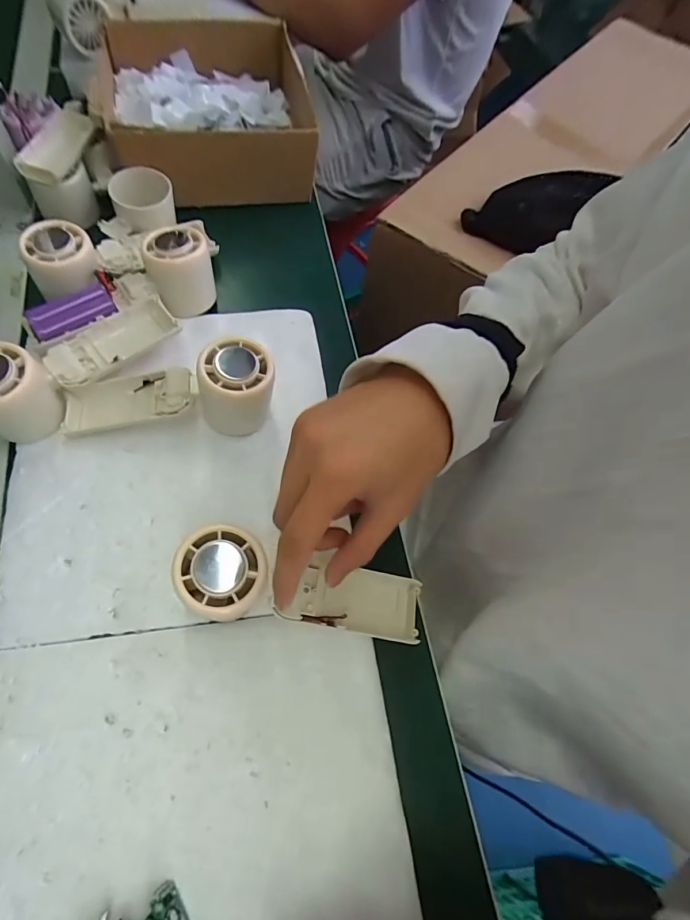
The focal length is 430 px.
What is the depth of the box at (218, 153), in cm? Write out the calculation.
Opposite edges: (91, 110), (313, 110)
Physical size ≈ 24.2 cm
Size in the image = 313 - 91 = 222 px
Distance = focal length × physical size / size in the image = 430 × 24.2 / 222 = 46.9 cm
